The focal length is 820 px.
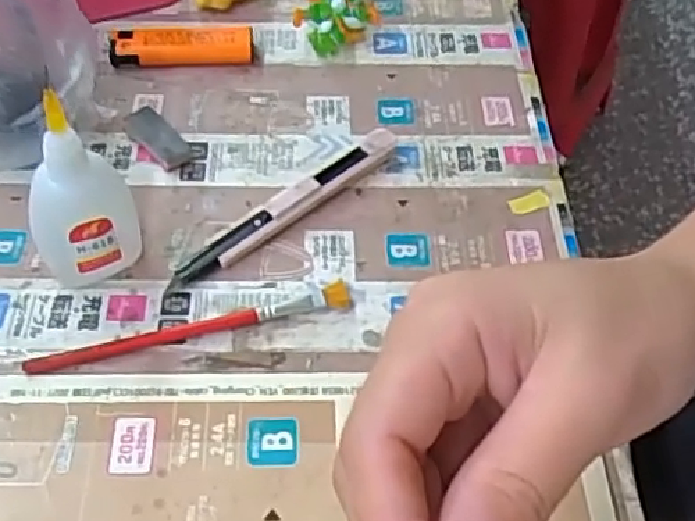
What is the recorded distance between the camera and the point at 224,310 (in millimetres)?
368

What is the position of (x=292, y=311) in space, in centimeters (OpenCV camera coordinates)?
(-2.4, 2.3, 36.4)

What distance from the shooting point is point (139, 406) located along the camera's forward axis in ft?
1.096

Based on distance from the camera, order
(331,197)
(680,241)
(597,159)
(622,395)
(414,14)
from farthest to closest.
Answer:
(597,159) > (414,14) > (331,197) > (680,241) > (622,395)

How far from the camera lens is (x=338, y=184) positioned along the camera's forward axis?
406mm

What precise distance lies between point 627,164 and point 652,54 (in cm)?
31.6

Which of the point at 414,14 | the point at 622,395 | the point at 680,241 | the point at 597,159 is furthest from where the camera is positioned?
the point at 597,159

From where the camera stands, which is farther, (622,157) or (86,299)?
(622,157)

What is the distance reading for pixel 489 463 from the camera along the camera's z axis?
174 mm

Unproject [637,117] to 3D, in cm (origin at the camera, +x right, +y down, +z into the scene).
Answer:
(53.3, -26.4, 153.6)

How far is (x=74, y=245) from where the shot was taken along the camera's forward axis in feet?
1.144

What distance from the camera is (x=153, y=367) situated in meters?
0.347

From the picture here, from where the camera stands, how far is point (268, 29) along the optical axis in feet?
1.591

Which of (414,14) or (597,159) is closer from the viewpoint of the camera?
(414,14)

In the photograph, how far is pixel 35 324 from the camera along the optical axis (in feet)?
1.169

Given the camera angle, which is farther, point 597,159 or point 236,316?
point 597,159

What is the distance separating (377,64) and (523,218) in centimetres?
13.2

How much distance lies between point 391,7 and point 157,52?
0.482ft

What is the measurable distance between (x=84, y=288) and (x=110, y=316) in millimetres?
19

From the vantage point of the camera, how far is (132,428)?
328 mm

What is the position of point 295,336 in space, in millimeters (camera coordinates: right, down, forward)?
(-23, 33, 359)

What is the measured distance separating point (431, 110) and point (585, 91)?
0.955 meters

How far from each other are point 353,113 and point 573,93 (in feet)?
3.022
